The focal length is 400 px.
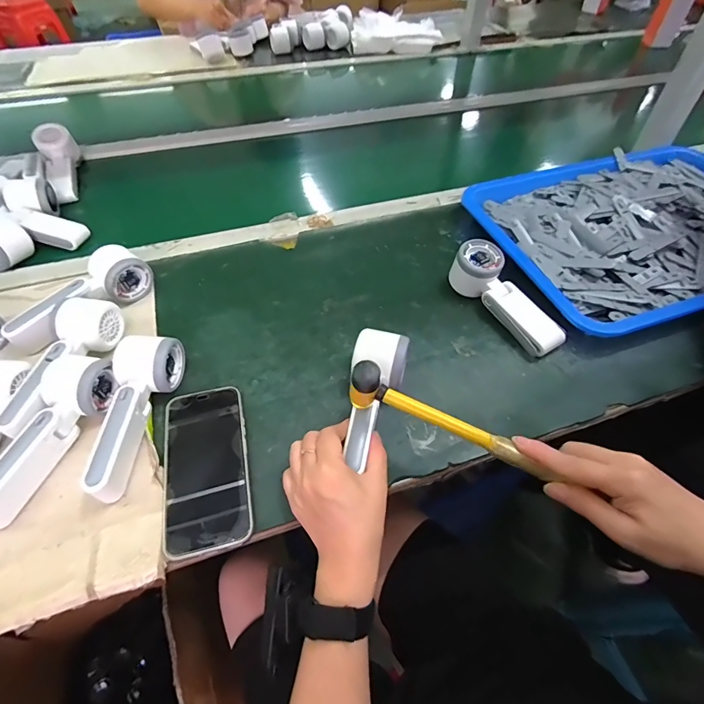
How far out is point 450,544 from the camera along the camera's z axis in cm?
51.7

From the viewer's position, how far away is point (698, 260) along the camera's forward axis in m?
0.54

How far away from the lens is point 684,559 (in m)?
0.27

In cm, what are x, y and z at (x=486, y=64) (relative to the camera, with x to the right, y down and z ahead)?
(61.5, -132.1, 185.1)

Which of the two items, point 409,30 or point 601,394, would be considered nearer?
point 601,394

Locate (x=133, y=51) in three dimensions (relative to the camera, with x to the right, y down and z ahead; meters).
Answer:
(-0.675, -0.926, 1.244)

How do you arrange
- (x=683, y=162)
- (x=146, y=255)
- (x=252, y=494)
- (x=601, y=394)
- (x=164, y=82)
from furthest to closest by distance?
1. (x=164, y=82)
2. (x=683, y=162)
3. (x=146, y=255)
4. (x=601, y=394)
5. (x=252, y=494)

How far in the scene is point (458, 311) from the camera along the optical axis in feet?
1.72

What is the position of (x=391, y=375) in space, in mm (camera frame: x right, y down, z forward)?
(41, 24, 412)

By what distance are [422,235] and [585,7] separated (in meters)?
1.58

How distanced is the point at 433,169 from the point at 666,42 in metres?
0.74

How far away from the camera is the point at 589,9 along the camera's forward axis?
4.825 feet

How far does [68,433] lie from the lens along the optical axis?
1.293 feet

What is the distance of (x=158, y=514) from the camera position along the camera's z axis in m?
0.37

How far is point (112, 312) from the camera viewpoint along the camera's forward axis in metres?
0.46

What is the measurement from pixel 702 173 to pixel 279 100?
4.659 ft

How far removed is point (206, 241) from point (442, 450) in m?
0.44

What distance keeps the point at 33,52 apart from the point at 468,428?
1625 millimetres

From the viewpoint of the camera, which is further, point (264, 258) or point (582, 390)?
point (264, 258)

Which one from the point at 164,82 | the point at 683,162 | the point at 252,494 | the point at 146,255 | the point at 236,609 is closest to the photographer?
the point at 252,494

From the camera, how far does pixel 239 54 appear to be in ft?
3.69

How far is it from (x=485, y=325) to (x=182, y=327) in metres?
0.38

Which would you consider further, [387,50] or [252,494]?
[387,50]
